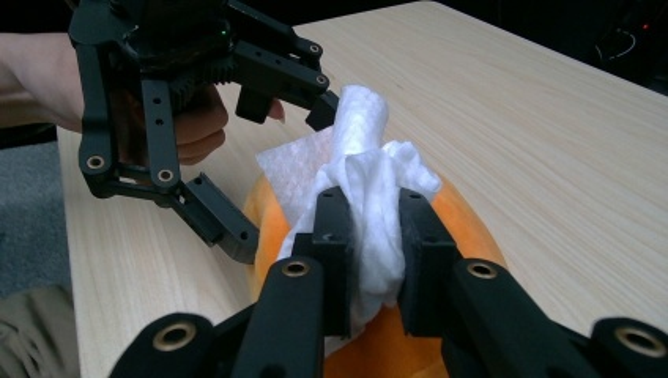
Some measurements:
**Please estimate how far the crumpled white wipe seen at column 363, row 158 lies from point column 534, row 140.
1) 162 millimetres
2) 305 millimetres**
2

**Camera-to-point column 452, row 63 range?
1) 443 millimetres
2) 1677 millimetres
3) 1076 millimetres
4) 690 millimetres**
1

**Give me the direct distance from point column 553, row 306 to point column 341, row 260.
1) 203 millimetres
2) 110 millimetres
3) 373 millimetres
4) 60 millimetres**
1

**How far away does point column 495, row 156 sit from the point where this was shot?
1) 312 millimetres
2) 222 millimetres**
1

**Say how far point column 495, row 156 is from point column 452, row 63.
1) 187 millimetres
2) 521 millimetres
3) 312 millimetres**
1

**For this image, determine the depth of point column 341, row 260.
1) 70 millimetres
2) 130 millimetres
3) 241 millimetres**
1

